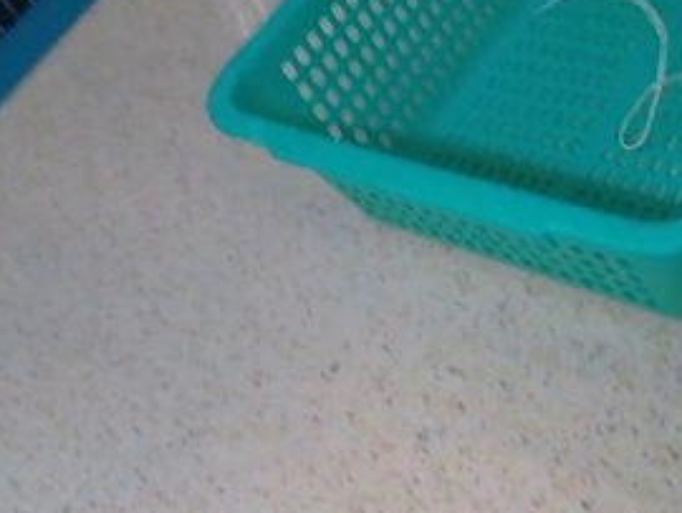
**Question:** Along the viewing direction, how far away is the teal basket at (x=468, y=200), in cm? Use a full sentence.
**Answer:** Seen from the camera, the teal basket at (x=468, y=200) lies at a depth of 36.2 cm.

